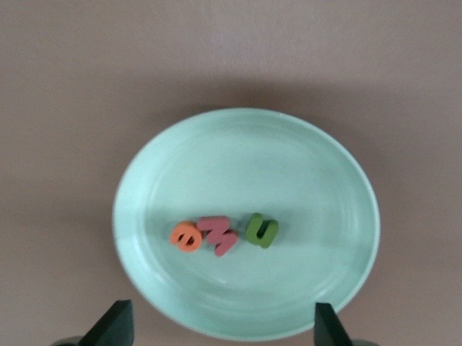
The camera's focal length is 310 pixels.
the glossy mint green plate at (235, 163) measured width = 20 centimetres
